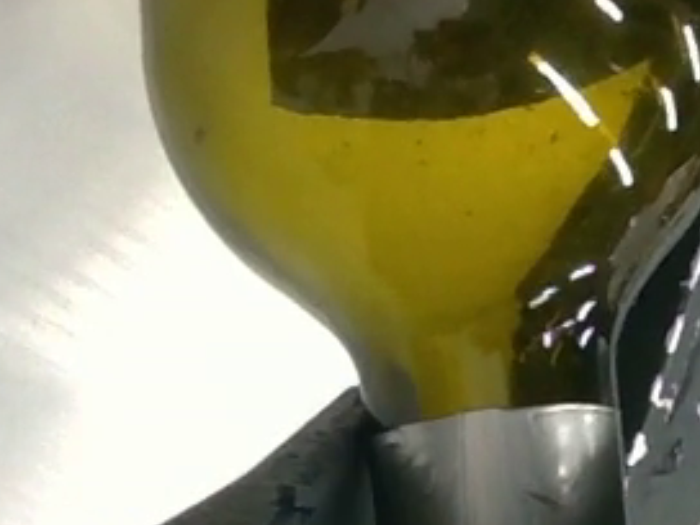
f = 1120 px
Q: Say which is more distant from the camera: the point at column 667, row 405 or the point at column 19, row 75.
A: the point at column 667, row 405
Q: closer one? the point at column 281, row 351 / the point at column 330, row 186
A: the point at column 330, row 186
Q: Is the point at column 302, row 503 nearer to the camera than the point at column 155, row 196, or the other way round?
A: the point at column 302, row 503
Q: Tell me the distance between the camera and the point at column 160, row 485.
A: 207 millimeters
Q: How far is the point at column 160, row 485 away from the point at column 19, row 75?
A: 73 millimeters
